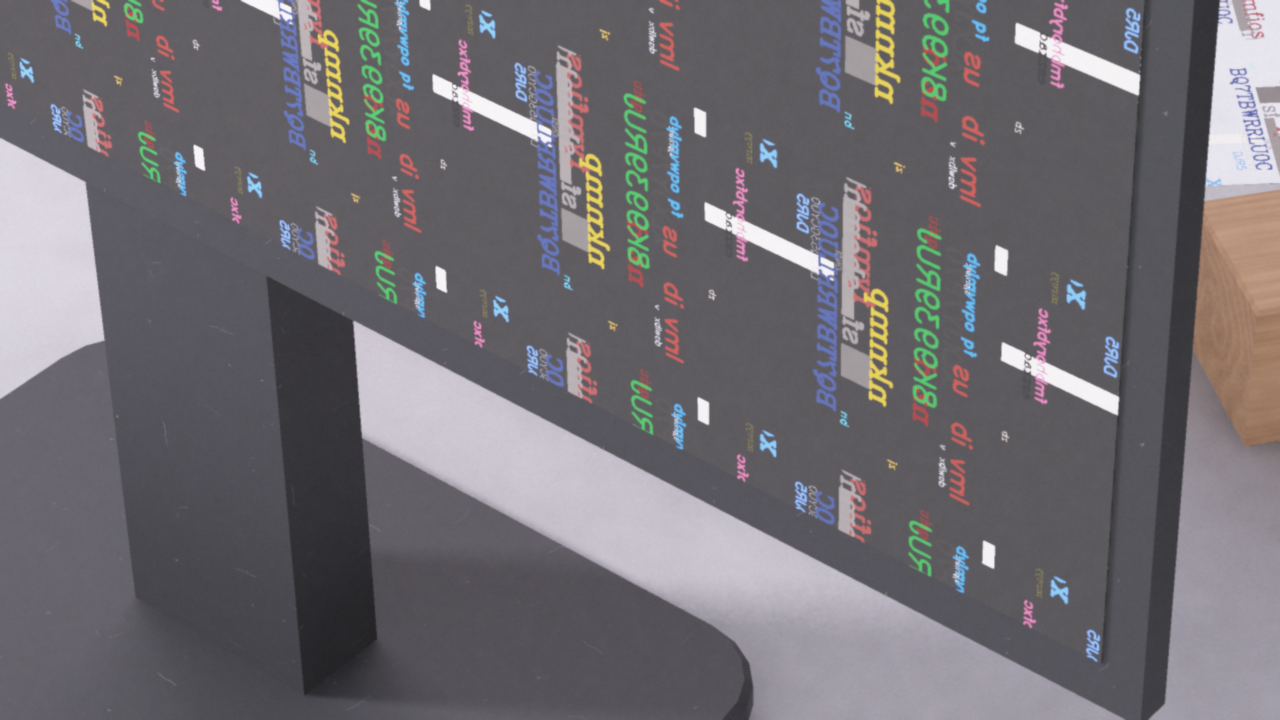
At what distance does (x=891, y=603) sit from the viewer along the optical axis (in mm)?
1025

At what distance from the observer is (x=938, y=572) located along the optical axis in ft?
2.619

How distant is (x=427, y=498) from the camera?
1.043 meters

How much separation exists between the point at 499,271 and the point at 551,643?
181mm

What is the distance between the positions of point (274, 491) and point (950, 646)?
0.559 ft

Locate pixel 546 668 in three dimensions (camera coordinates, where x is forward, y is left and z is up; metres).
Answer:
(0.994, 0.022, -0.072)

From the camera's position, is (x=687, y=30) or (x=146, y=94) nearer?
(x=687, y=30)

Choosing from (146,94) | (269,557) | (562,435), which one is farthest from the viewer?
(562,435)

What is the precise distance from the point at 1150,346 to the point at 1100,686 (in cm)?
8.2

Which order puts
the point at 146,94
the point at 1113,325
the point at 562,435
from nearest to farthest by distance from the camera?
the point at 1113,325
the point at 146,94
the point at 562,435

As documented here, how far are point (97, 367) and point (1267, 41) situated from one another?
0.351 metres

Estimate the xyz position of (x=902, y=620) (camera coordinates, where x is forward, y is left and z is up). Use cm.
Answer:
(102.0, -6.3, -6.2)

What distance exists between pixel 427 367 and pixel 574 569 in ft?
0.328

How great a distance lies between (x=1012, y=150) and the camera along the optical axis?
2.391ft

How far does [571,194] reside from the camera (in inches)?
32.05

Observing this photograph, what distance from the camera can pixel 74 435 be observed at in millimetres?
1065

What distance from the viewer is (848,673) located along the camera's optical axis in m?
1.006

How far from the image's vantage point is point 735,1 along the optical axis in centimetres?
75.6

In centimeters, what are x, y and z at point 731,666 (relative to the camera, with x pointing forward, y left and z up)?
(99.4, -2.1, -7.1)

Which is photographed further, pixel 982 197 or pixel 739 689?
pixel 739 689

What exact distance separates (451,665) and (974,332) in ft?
0.885

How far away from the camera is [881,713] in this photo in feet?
3.264

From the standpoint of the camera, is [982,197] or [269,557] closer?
[982,197]
